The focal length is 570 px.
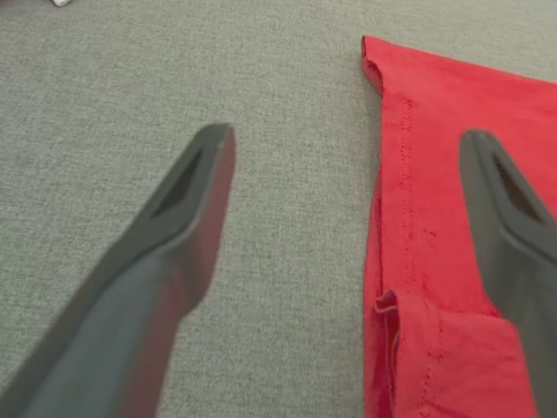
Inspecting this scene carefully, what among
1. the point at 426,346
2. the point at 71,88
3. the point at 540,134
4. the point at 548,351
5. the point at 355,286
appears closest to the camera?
the point at 548,351

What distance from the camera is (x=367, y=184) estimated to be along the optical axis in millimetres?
284

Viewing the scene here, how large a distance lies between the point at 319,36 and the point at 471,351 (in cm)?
22.9

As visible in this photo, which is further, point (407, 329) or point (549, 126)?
point (549, 126)

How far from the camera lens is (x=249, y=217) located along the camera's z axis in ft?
0.860

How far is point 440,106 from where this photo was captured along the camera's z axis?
0.314 meters

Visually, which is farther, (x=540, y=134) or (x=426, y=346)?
(x=540, y=134)

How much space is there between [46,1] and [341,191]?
0.729 ft

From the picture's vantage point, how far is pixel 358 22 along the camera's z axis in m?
0.386

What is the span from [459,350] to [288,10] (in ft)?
0.858

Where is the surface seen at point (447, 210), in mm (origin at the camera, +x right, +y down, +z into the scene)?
(83, 0, 274)

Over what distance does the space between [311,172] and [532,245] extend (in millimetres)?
208

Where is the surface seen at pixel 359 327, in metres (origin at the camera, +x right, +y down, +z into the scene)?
(0.034, 0.048, 0.241)

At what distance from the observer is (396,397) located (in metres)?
0.202

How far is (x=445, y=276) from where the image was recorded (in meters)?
0.255

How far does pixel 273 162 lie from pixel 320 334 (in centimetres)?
8.9

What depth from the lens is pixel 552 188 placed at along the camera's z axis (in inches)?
11.65

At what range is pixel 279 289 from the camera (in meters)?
0.244

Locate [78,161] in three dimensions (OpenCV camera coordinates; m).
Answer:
(-0.091, -0.023, 0.266)

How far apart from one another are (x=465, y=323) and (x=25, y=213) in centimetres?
18.4

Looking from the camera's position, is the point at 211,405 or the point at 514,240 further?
the point at 211,405

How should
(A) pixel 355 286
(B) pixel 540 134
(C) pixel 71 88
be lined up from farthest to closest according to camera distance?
(B) pixel 540 134 → (C) pixel 71 88 → (A) pixel 355 286

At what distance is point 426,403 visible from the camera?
0.672ft
